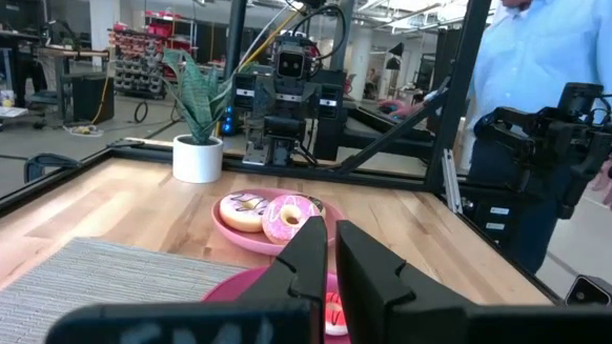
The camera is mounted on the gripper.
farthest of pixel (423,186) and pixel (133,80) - pixel (133,80)
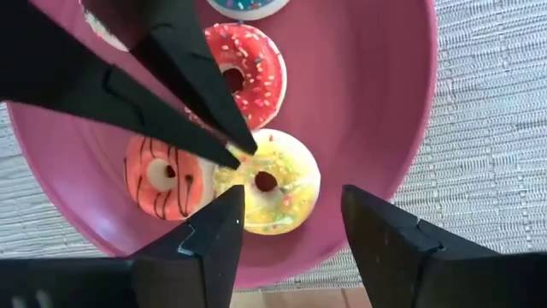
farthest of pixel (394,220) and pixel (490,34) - pixel (490,34)
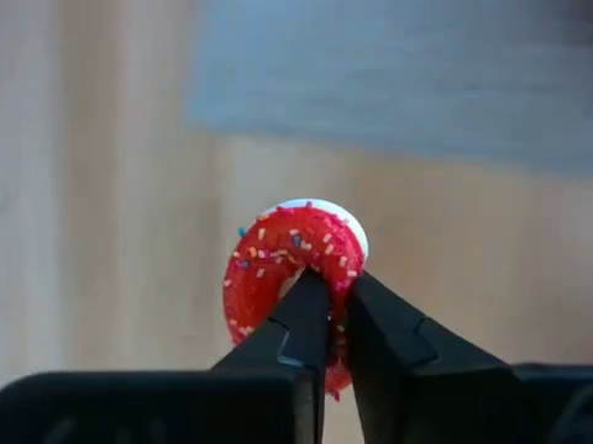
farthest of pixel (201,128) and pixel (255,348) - pixel (201,128)
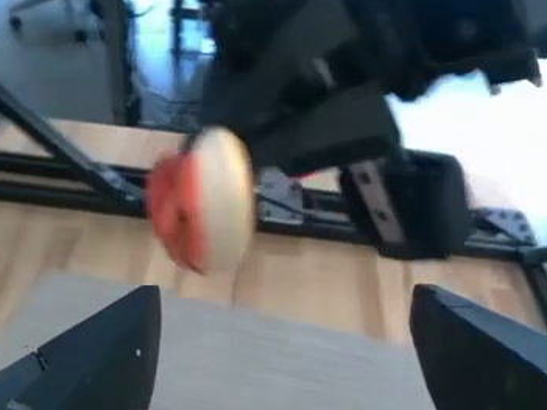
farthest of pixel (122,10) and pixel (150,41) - pixel (150,41)
